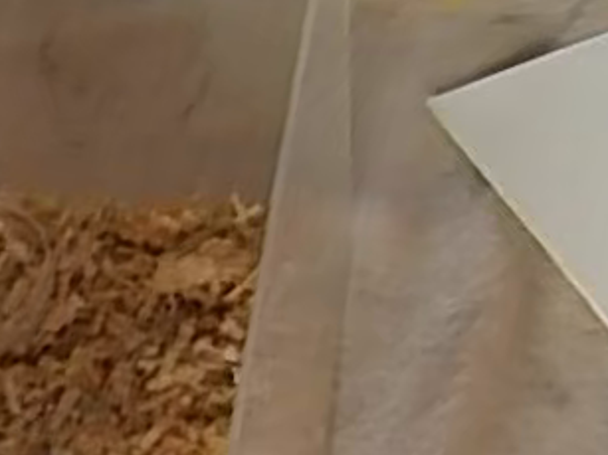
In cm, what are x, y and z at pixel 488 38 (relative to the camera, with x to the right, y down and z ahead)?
(6.6, -6.8, 48.3)

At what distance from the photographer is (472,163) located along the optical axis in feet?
1.46

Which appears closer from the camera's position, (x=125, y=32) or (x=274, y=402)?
(x=274, y=402)

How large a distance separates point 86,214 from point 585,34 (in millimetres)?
193

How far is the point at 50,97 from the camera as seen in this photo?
0.48m

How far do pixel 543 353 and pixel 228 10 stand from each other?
0.579 ft

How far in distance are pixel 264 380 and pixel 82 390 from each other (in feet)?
0.18

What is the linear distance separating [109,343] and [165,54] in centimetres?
12.9

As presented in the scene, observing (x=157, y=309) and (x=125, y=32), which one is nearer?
(x=157, y=309)

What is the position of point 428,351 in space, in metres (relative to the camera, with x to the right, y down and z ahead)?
(0.036, 0.036, 0.398)

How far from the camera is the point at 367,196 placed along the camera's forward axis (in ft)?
1.42

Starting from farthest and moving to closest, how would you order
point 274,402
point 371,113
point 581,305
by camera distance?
point 371,113
point 581,305
point 274,402

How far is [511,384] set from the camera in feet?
1.28

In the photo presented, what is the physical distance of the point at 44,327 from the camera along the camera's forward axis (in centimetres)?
39.9

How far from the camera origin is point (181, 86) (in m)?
0.47

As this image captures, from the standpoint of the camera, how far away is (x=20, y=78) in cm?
48.0

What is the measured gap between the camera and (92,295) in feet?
1.34

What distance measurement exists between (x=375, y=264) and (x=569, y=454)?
8.3 centimetres

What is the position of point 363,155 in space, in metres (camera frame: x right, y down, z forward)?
(0.019, -0.024, 0.444)

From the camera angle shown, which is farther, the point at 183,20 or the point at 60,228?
the point at 183,20

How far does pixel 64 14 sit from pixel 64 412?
176 millimetres

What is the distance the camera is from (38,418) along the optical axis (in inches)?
15.17

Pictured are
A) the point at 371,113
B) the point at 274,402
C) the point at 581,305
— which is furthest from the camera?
the point at 371,113
